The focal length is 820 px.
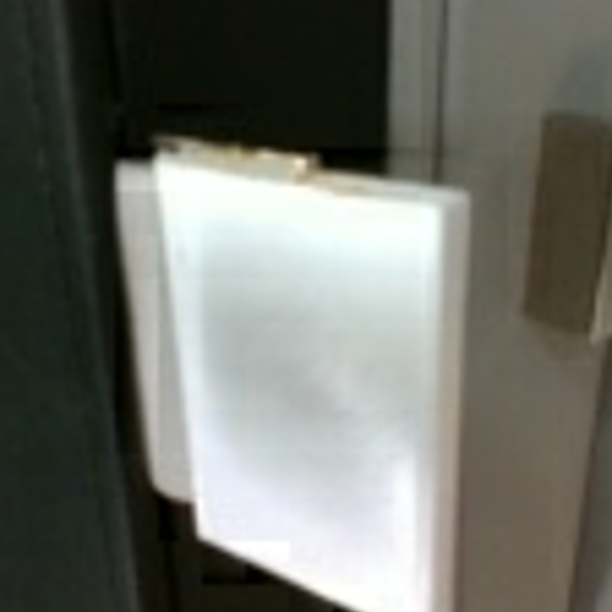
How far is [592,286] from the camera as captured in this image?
5.17 inches

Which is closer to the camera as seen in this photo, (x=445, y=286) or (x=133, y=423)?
(x=445, y=286)

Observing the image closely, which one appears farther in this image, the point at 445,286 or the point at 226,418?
the point at 226,418

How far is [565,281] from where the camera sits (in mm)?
135

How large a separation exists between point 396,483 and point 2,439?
0.075m

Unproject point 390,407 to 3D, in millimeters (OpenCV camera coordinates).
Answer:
(7, 9, 71)

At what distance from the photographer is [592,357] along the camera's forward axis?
16.7cm

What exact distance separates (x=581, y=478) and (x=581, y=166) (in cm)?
8.2

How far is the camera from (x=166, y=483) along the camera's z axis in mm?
102

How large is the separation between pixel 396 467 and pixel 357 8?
0.189ft

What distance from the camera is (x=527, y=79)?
12.3 centimetres

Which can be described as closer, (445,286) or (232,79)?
(445,286)

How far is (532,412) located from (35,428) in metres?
0.091

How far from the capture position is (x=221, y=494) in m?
0.090

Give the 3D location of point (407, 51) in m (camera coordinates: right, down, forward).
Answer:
(0.013, -0.033, 0.107)

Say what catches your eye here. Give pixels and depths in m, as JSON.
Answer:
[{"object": "small pale block", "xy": [576, 232], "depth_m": 0.131}, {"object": "white latch plate", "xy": [314, 385], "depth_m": 0.076}]

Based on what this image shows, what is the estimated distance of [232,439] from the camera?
0.282ft

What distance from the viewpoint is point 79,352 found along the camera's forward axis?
0.099 m
